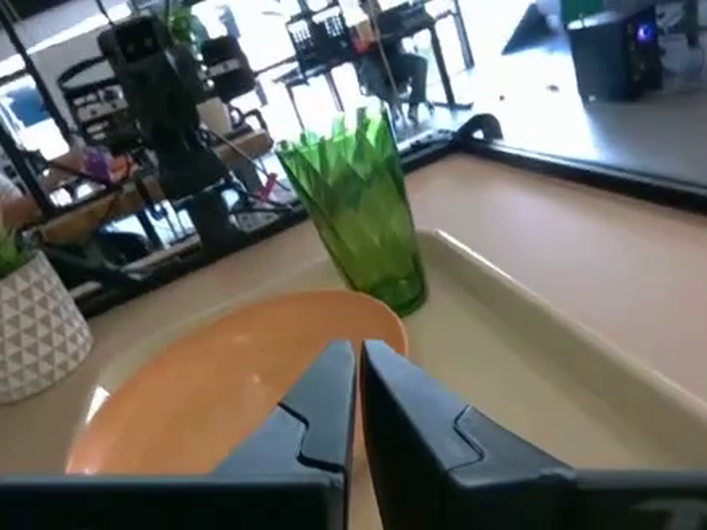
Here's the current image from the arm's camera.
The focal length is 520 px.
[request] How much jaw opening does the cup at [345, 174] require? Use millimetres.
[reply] ~71 mm
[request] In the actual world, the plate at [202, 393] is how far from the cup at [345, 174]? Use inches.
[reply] ~8.3 in
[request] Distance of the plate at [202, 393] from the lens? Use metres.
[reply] ~0.427 m
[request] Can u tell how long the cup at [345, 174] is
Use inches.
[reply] ~6.0 in
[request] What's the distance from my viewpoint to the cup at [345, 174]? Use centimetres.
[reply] ~38.0 cm
